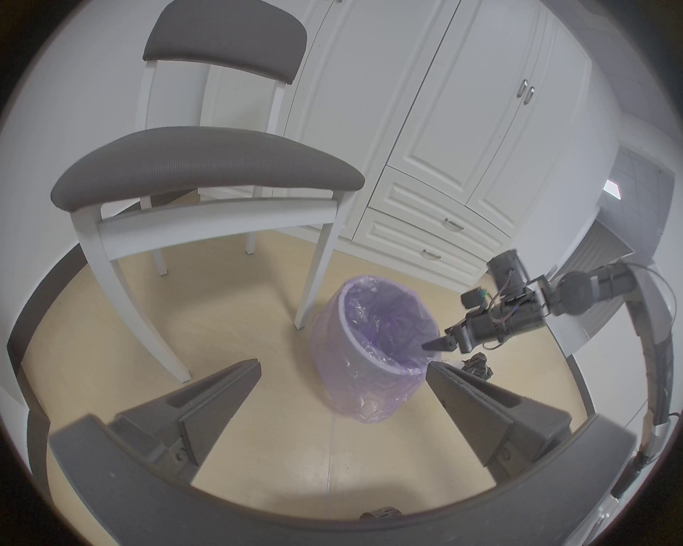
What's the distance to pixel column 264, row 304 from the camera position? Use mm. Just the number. 544
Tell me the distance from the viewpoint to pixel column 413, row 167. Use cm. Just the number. 62
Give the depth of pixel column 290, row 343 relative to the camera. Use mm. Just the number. 481
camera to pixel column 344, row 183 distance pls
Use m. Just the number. 0.23
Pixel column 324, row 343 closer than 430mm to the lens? Yes
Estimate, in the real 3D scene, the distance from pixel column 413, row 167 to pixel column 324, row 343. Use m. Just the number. 0.68
